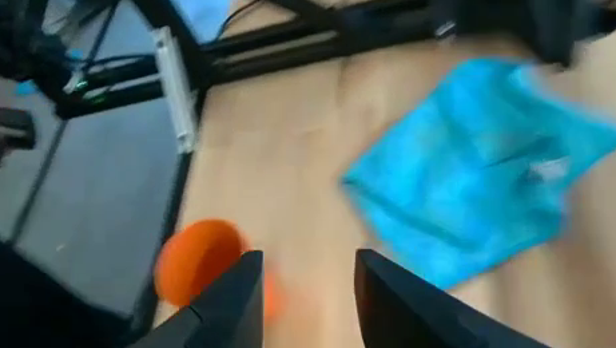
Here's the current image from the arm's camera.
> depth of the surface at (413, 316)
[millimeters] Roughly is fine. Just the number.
72
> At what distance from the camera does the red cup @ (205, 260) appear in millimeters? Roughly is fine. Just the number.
354
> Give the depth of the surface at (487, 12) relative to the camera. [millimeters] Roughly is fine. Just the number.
488
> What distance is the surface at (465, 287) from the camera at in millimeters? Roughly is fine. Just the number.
364
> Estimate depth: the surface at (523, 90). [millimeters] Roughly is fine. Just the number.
412
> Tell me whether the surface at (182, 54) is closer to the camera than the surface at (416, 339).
no
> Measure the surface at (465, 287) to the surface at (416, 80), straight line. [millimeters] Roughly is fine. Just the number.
239
